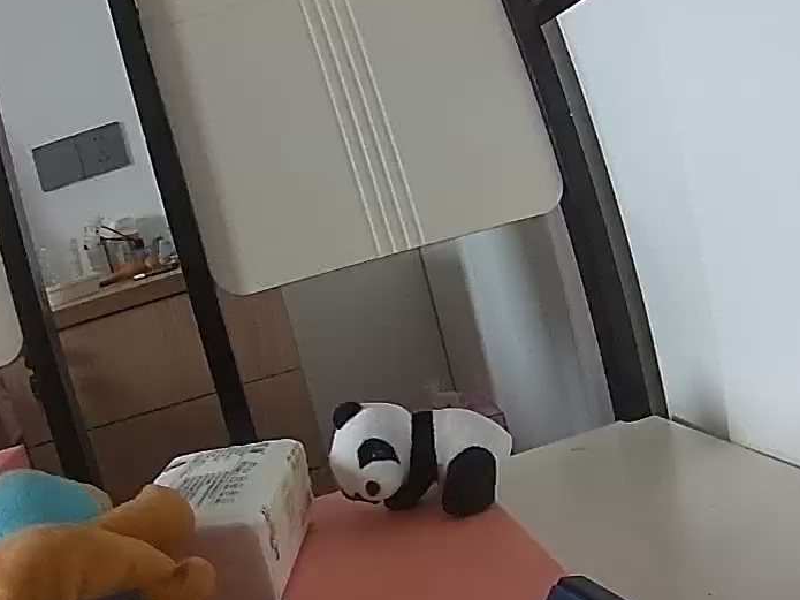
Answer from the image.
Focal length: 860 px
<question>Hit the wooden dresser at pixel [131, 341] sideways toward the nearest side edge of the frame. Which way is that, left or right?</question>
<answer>left</answer>
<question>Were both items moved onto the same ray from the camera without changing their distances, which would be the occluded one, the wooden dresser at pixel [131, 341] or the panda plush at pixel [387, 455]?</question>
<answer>the wooden dresser</answer>
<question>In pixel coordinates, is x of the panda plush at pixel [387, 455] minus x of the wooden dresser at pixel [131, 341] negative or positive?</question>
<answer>positive</answer>
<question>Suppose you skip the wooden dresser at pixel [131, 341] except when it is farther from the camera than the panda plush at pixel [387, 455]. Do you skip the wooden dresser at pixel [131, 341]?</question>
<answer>no</answer>
